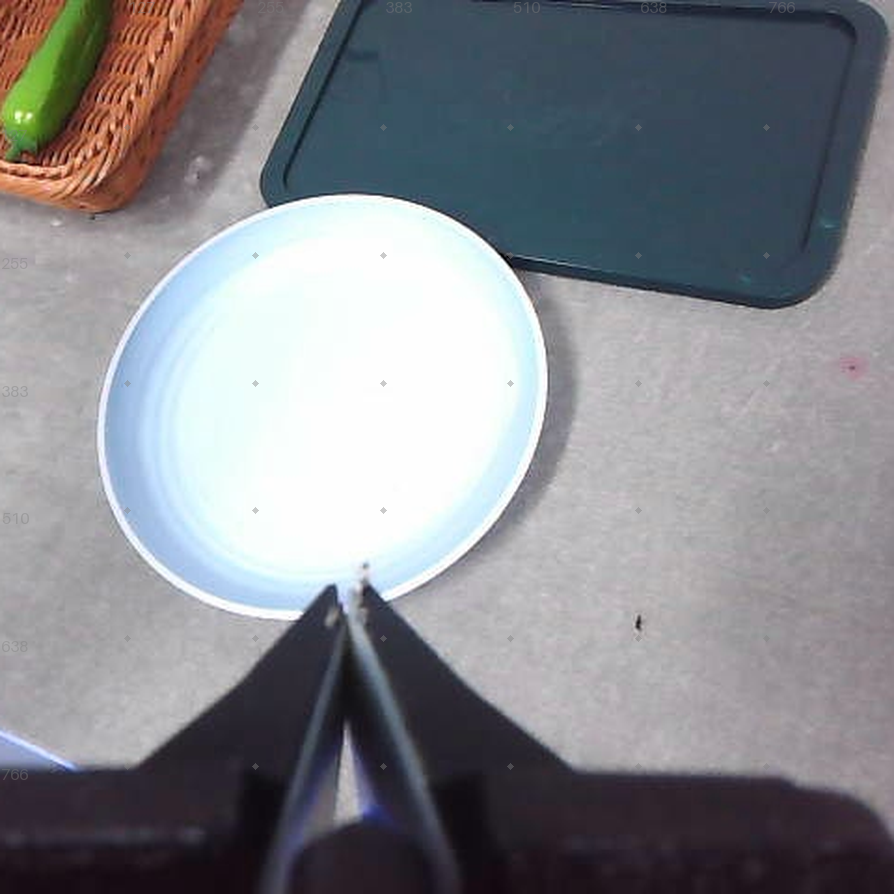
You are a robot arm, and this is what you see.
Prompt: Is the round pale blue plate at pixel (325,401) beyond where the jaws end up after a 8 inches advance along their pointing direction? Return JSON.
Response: {"answer": true}

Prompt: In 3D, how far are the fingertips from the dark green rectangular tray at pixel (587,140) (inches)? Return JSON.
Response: {"answer_in": 13.4}

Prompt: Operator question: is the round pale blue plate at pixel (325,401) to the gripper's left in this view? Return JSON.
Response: {"answer": true}

